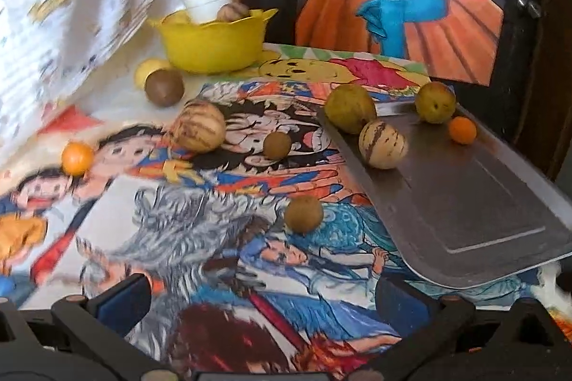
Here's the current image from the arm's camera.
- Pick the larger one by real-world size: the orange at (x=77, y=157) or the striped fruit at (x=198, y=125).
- the striped fruit
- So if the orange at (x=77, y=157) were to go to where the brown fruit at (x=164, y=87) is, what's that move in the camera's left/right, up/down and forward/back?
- right by 4.9cm; up by 10.6cm; forward by 13.4cm
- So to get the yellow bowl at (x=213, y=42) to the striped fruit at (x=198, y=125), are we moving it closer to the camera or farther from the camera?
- closer
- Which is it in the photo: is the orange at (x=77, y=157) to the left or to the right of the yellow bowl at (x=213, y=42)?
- left
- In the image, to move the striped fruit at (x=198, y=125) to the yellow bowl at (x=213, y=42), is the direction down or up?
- up
